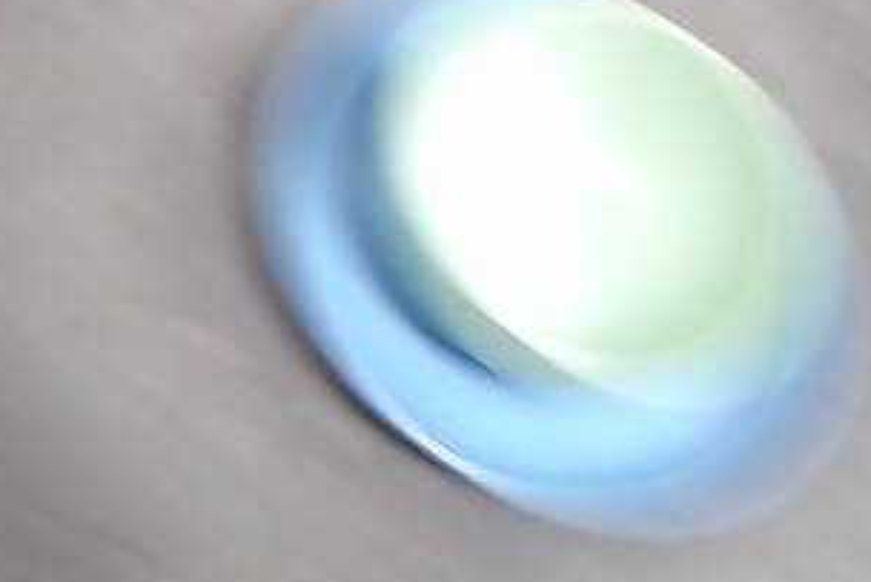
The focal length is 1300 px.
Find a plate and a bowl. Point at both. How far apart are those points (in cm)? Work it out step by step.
Plate: pixel (330, 311), depth ≈ 38.8 cm
Bowl: pixel (588, 193), depth ≈ 45.3 cm
Gap across the image ≈ 9.9 cm
Depth gap = 45.3 - 38.8 = 6.5 cm
Total distance = sqrt(gap across the image^2 + depth gap^2) = sqrt(9.9^2 + 6.5^2) = 11.8 cm
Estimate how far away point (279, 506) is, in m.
0.38
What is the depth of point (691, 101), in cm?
43.2
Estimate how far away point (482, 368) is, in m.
0.41
